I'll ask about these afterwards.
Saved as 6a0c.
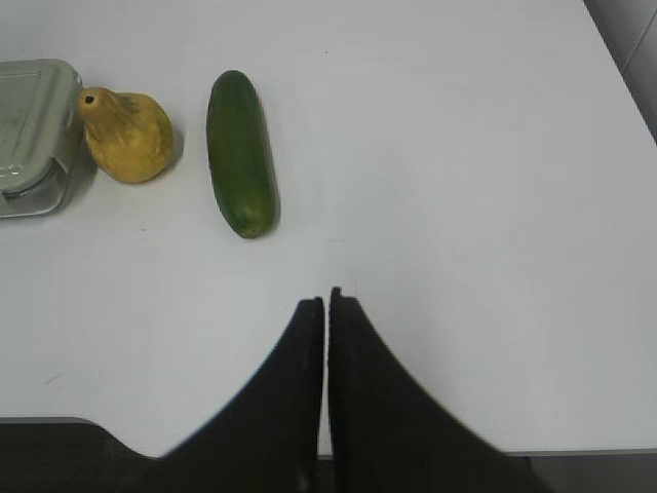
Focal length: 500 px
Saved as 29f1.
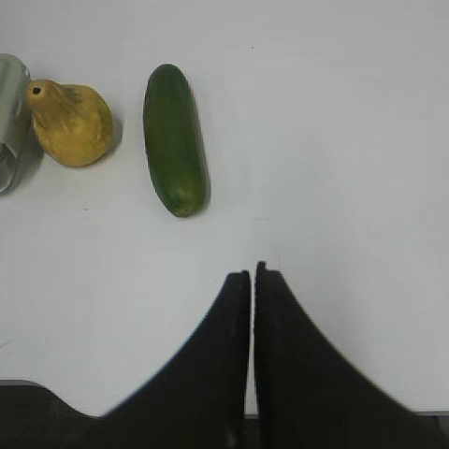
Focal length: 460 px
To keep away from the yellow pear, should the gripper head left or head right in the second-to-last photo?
Right

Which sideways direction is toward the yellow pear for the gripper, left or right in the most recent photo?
Left

